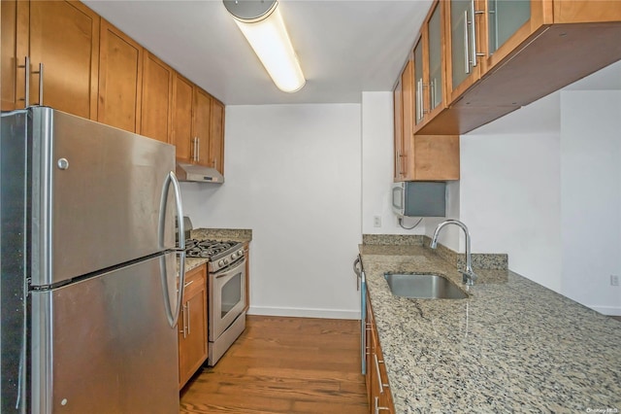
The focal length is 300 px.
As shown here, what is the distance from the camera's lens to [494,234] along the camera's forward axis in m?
1.95

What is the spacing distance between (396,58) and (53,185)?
216 centimetres

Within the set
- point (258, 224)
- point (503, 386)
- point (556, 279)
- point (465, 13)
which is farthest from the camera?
point (258, 224)

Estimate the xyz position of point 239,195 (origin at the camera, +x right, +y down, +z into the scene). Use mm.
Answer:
(-809, -127, 3449)

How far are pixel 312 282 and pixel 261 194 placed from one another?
113 cm

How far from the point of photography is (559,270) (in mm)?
1898

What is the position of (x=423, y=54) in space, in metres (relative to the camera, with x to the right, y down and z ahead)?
(0.65, -0.87, 1.74)

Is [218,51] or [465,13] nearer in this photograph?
[465,13]

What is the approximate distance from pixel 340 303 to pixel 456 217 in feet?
5.70

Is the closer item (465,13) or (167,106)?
(465,13)

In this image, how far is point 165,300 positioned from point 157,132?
1305 mm

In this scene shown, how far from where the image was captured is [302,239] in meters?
3.38

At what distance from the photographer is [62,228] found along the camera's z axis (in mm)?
1018

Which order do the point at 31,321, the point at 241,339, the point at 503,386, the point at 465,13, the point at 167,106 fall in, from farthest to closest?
the point at 241,339, the point at 167,106, the point at 465,13, the point at 31,321, the point at 503,386

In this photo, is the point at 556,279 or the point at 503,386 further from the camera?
the point at 556,279

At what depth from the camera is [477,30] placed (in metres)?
1.05

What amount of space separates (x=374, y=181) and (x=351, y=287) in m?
1.19

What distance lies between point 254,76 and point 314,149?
41.5 inches

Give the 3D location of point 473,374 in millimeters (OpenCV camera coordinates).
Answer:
(427, 437, 794)

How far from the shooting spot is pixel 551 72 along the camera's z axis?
1042 mm

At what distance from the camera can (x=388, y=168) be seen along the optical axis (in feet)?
9.73

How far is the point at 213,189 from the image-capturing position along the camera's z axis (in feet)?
11.4

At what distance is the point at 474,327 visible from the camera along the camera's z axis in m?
1.09
